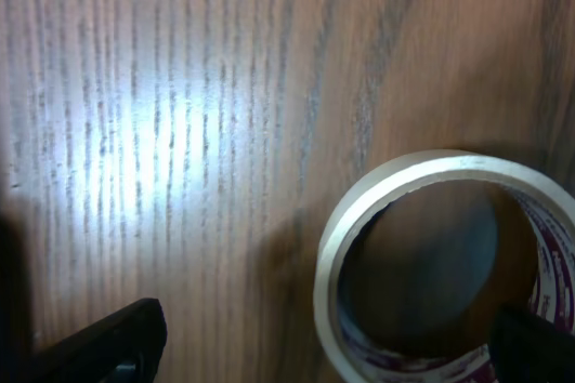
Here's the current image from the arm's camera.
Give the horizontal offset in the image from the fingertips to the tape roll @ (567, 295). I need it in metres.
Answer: right by 0.082 metres
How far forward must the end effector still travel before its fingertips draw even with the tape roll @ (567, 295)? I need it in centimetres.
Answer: about 1.8 centimetres
